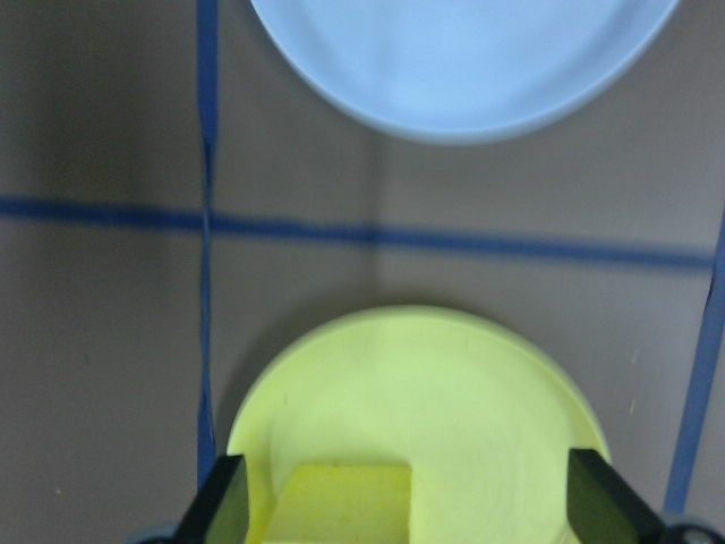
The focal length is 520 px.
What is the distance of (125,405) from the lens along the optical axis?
297mm

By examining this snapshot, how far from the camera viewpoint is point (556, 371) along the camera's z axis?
0.261m

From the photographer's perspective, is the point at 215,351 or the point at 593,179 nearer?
the point at 593,179

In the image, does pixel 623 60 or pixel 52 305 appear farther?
pixel 52 305

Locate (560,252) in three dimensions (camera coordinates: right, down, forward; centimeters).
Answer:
(9.4, -0.9, 25.6)

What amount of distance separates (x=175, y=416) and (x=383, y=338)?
129mm

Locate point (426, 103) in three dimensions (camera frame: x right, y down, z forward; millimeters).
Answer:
(28, -78, 244)

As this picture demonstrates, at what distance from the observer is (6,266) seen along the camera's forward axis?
0.288 m

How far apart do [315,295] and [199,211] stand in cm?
7.3

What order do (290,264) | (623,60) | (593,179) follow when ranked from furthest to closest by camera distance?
(290,264), (593,179), (623,60)

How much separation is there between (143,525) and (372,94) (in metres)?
0.279

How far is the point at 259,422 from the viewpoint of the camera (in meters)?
0.278

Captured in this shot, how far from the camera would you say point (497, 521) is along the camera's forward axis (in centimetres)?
28.3

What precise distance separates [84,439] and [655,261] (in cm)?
32.5

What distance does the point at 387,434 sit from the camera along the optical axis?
28.0cm

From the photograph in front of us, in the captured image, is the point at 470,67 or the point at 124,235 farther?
the point at 124,235

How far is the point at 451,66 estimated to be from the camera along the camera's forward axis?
0.788 feet

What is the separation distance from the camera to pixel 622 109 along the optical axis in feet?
0.784

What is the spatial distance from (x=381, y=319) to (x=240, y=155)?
0.353 feet

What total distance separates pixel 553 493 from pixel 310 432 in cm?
13.2

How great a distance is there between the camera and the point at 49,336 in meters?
0.293

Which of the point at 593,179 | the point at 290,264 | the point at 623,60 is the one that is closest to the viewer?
the point at 623,60

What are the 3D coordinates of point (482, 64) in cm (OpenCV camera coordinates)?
(5.2, -9.4, 23.9)
